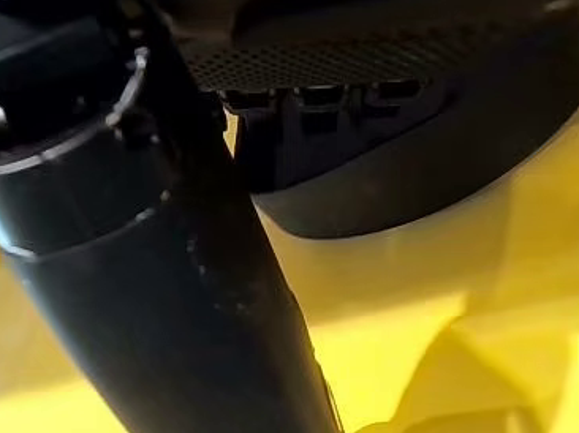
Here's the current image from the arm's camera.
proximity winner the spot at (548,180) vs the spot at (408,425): The spot at (408,425).
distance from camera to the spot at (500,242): 15.5 cm.
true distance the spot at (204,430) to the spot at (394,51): 6.3 cm.
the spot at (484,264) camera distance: 15.3 cm.
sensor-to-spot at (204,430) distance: 7.4 cm.
